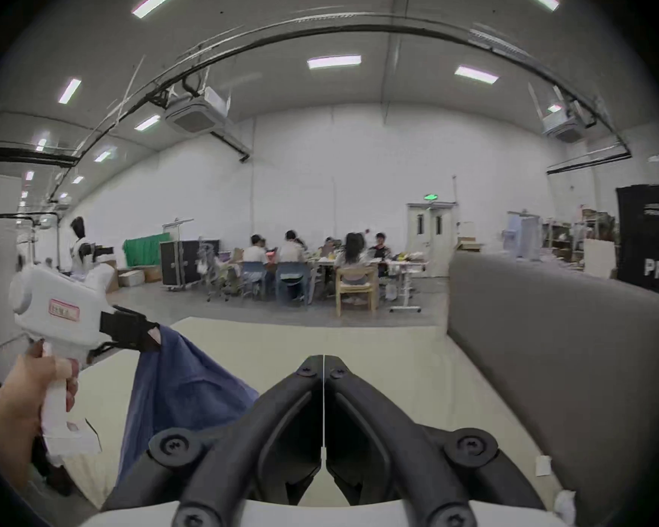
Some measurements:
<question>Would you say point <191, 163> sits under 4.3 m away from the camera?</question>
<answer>No</answer>
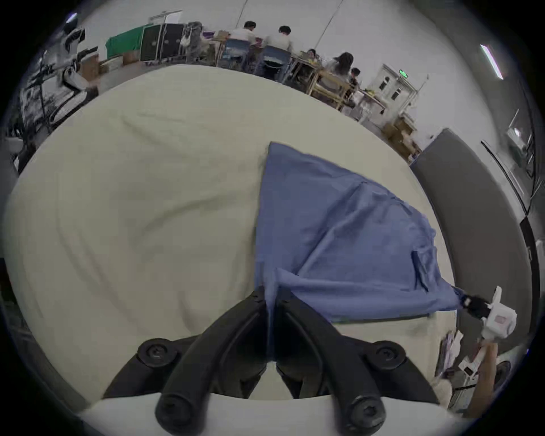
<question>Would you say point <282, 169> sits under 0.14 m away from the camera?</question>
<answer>No</answer>
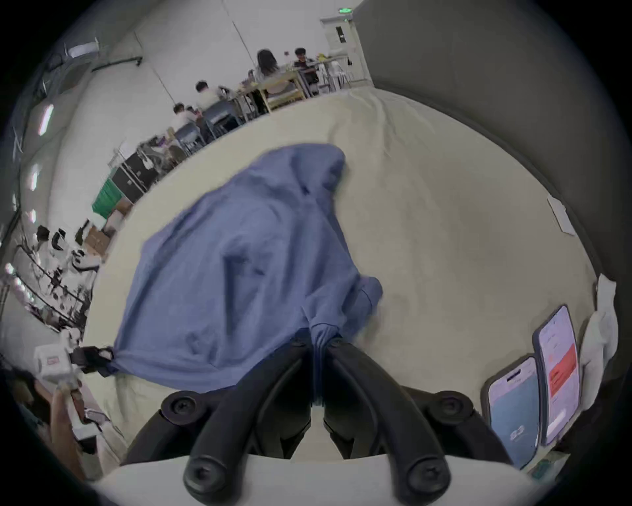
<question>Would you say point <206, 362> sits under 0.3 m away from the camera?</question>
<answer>Yes</answer>
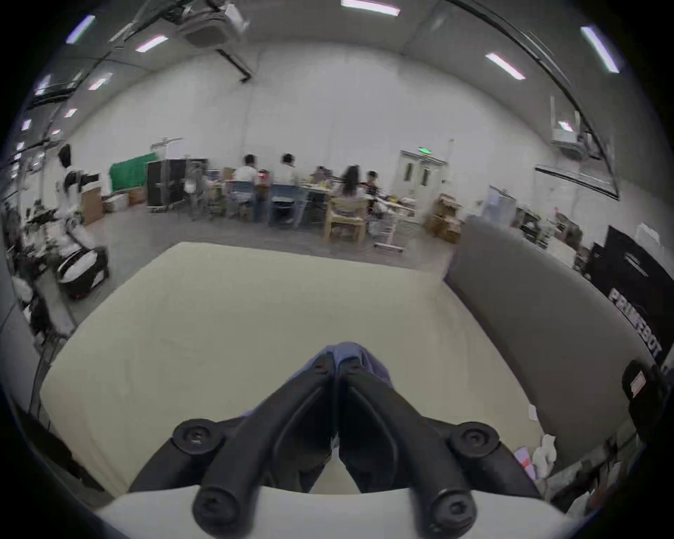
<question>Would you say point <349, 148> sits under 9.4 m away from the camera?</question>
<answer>Yes</answer>
